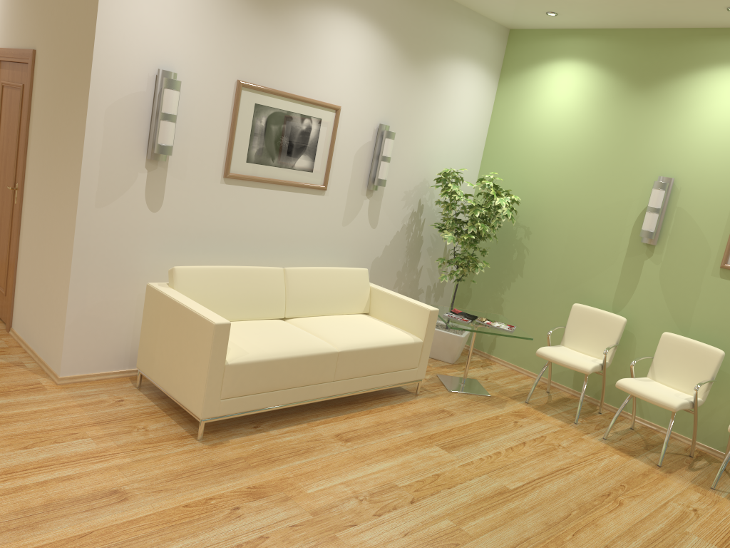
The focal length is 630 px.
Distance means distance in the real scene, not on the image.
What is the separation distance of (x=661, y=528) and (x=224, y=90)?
13.1ft

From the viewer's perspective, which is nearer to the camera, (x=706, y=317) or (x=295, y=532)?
(x=295, y=532)

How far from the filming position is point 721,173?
510 cm

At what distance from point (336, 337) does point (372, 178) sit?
5.53ft

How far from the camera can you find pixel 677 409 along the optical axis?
4.58 meters

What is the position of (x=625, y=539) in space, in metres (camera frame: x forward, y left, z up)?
(3.57, -1.47, -1.50)

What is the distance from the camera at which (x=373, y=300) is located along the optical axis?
546 centimetres

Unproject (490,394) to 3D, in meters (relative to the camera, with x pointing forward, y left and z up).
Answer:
(5.55, -1.10, -1.06)

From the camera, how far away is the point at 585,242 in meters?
5.90

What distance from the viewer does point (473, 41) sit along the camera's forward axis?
6.14m

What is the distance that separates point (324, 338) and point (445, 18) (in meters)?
3.23

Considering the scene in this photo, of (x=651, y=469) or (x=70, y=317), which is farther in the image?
(x=651, y=469)

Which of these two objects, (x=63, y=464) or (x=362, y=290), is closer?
(x=63, y=464)

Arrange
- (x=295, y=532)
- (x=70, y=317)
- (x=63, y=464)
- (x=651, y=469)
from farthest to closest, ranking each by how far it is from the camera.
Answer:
(x=651, y=469)
(x=70, y=317)
(x=63, y=464)
(x=295, y=532)

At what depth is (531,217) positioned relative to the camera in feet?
20.7

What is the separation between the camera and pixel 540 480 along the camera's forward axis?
4097 mm

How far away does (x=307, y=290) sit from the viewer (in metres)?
4.95

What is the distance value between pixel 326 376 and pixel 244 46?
239 cm

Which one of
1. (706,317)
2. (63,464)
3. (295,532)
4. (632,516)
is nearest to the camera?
(295,532)

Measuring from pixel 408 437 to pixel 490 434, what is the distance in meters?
0.70

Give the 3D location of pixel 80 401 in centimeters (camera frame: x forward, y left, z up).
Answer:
(398, 179, -80)

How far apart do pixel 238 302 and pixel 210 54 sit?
1.71 m

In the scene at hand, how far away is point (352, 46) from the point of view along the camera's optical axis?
513 cm
